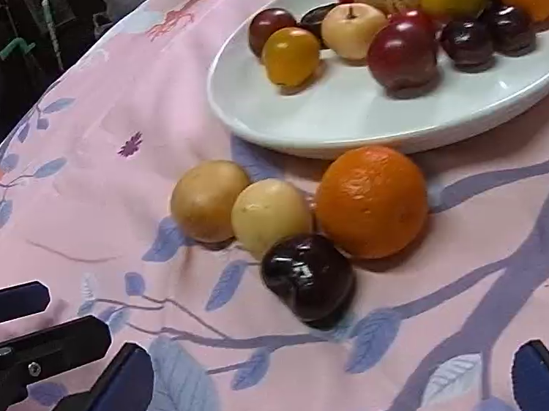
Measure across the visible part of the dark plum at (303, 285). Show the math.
Actual size ≈ 3.0 cm
Opposite edges: (284, 305), (339, 251)
Size in the image = √((339 - 284)² + (305 - 251)²) = 77 px
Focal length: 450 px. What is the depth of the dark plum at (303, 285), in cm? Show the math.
Distance = focal length × actual size / size in the image = 450 × 3.0 / 77 = 17.5 cm
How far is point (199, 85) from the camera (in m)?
0.356
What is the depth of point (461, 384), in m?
0.148
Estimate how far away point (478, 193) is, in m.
0.198
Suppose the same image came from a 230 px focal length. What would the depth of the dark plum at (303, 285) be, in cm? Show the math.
Distance = focal length × actual size / size in the image = 230 × 3.0 / 77 = 9.0 cm
